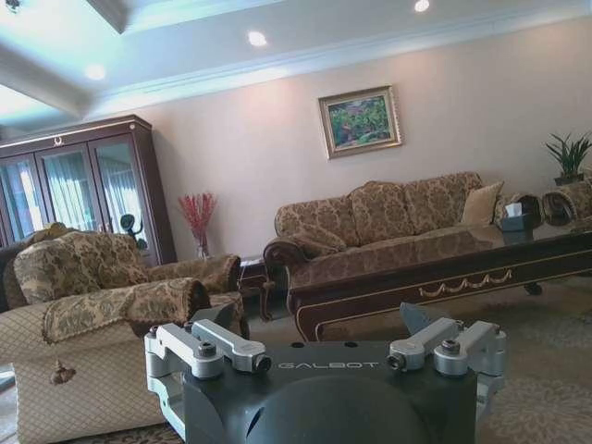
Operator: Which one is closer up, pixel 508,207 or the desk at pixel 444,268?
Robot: the desk at pixel 444,268
